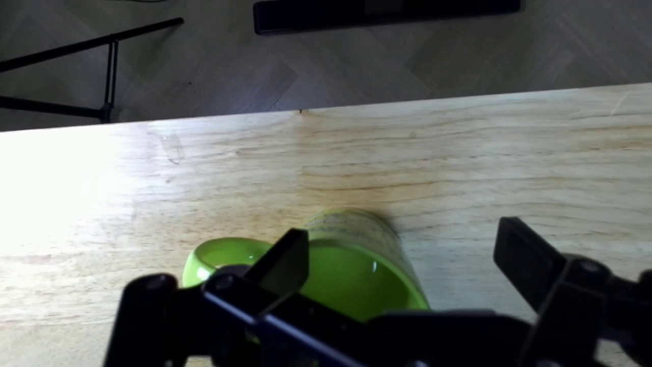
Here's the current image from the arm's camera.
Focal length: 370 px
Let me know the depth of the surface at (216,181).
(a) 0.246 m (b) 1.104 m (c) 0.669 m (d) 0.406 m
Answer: (a) 0.246 m
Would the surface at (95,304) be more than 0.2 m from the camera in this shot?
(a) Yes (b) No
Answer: (a) Yes
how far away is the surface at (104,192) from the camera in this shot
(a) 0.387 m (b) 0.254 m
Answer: (b) 0.254 m
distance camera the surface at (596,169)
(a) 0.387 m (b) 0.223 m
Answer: (b) 0.223 m
